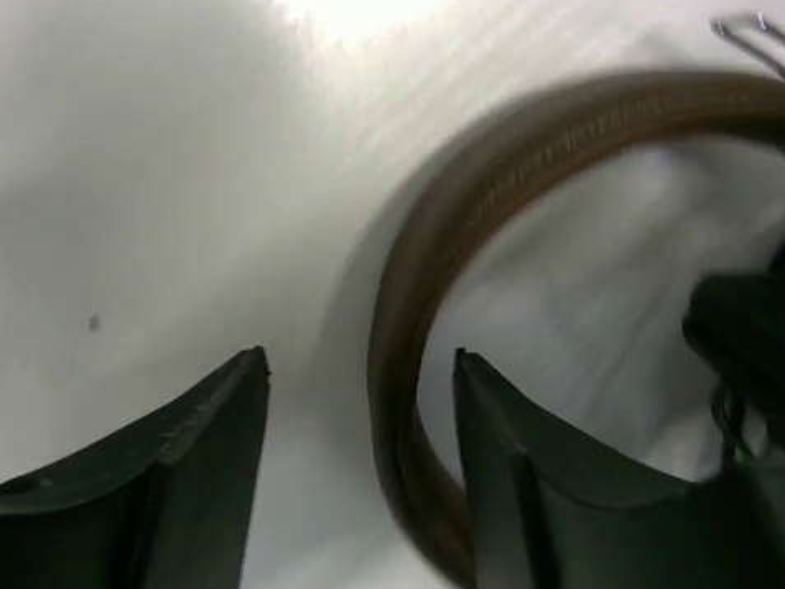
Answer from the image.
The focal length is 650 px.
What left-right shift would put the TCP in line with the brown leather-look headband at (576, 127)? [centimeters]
4.2 to the right
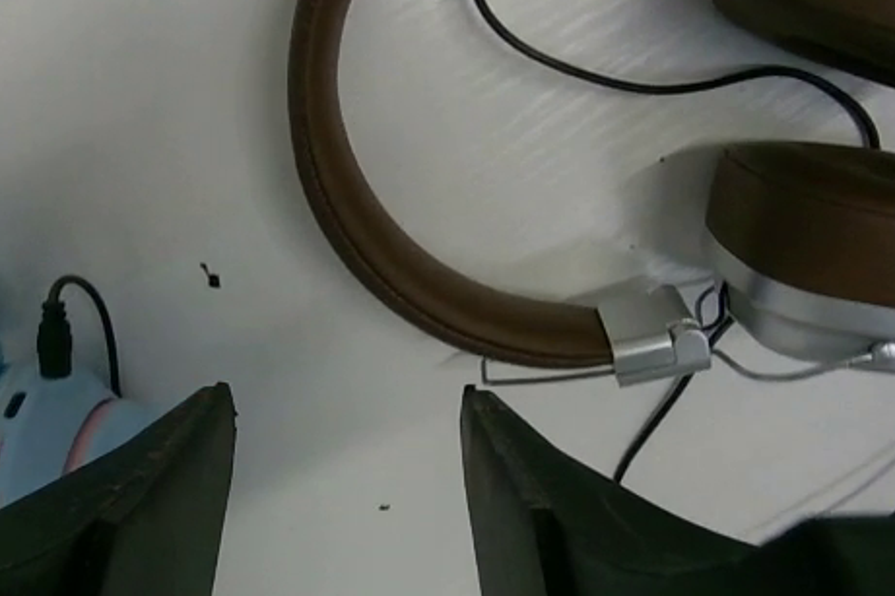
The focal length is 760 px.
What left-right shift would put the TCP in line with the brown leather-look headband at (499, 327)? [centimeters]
4.0 to the right
